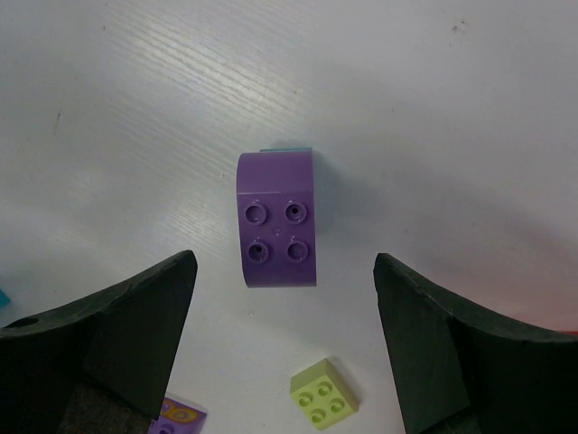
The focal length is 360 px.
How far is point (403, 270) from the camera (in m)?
0.12
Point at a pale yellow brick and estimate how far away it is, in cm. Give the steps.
Location: (323, 392)
Opposite edges: (302, 410), (343, 381)
Span in pixels = sqrt((343 - 302)^2 + (410 - 381)^2) = 50 px
Actual span: about 3.6 cm
Depth = focal length * actual span / span in pixels = 360 * 3.6 / 50 = 25.9 cm
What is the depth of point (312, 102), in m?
0.22
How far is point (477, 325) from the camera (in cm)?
7.4
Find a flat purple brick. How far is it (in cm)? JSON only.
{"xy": [176, 420], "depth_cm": 26.4}
